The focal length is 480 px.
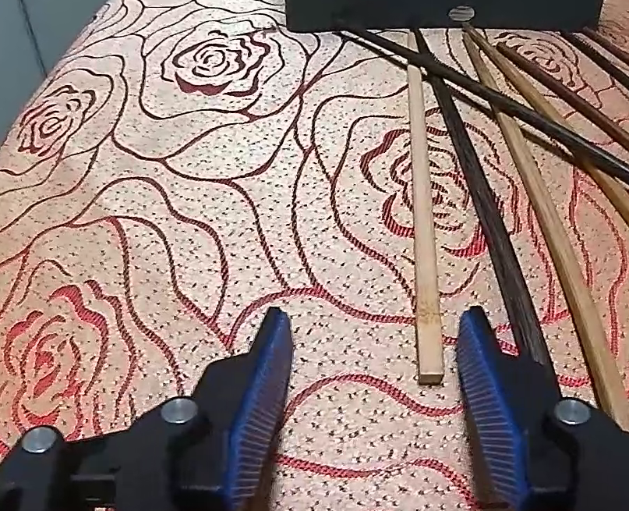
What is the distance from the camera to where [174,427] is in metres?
0.08

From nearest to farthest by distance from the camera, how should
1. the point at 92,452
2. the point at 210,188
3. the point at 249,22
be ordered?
the point at 92,452
the point at 210,188
the point at 249,22

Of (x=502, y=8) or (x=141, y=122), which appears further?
(x=502, y=8)

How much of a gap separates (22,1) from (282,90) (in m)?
0.72

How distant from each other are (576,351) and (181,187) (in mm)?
147

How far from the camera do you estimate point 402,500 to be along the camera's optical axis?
0.10 m

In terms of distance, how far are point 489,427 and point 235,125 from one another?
15.9 cm

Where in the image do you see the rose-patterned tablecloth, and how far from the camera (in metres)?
[98,193], 0.177 metres

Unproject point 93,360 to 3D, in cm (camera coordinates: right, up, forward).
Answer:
(-6.6, -3.2, 13.2)

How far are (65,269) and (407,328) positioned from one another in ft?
0.38

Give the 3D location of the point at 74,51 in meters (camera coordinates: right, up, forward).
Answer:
(-0.161, 0.127, 0.265)

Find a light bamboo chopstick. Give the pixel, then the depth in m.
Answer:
(424,216), 0.159 m

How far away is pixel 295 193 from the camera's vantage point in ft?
0.56

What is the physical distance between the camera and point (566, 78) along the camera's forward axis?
218 millimetres

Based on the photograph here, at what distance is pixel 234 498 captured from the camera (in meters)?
0.07

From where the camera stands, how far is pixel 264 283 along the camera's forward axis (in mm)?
147

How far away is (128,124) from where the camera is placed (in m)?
0.21

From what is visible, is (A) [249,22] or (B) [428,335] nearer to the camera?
(B) [428,335]

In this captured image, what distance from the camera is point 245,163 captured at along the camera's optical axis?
184 millimetres
